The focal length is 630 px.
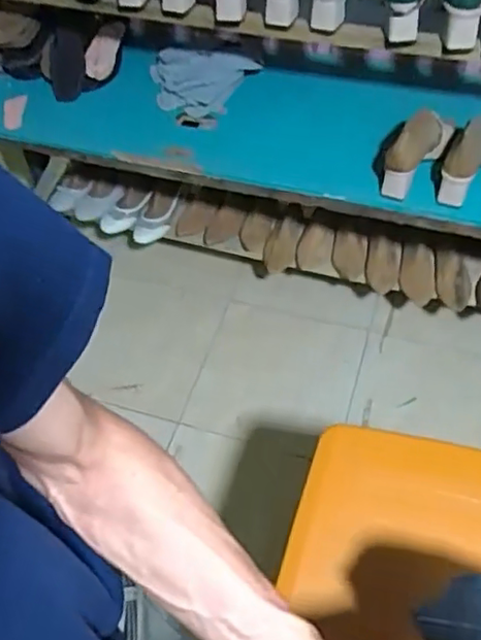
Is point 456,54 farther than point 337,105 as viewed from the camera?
No

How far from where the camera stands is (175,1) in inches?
43.02

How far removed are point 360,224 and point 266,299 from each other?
16.04 inches

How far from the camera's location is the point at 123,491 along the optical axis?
41.5 cm

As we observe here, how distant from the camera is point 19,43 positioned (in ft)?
4.631

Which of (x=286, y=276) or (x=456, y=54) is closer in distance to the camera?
(x=456, y=54)

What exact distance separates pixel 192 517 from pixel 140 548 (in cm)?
3.9

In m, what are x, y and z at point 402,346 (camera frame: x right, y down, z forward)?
(0.449, 0.074, 1.741)

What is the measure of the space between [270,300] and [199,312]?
216 millimetres

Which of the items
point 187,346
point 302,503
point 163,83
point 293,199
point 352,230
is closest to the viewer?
point 302,503

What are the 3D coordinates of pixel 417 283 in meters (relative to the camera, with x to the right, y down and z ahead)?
(0.430, -0.088, 1.517)

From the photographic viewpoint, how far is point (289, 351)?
5.825 feet

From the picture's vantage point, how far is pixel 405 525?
0.700 m

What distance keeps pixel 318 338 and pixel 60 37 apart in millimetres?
1008

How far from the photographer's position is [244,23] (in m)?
1.099

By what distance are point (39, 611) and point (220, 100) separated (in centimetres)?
118.5

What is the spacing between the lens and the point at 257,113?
4.515 feet

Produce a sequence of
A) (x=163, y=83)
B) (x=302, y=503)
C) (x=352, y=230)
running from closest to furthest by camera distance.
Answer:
(x=302, y=503)
(x=163, y=83)
(x=352, y=230)

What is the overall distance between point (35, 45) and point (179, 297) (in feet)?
2.585

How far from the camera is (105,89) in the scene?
4.563 feet

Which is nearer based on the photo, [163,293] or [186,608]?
[186,608]

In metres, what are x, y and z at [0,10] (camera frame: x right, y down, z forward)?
(-0.522, -0.673, 1.359)

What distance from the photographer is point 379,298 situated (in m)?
1.797
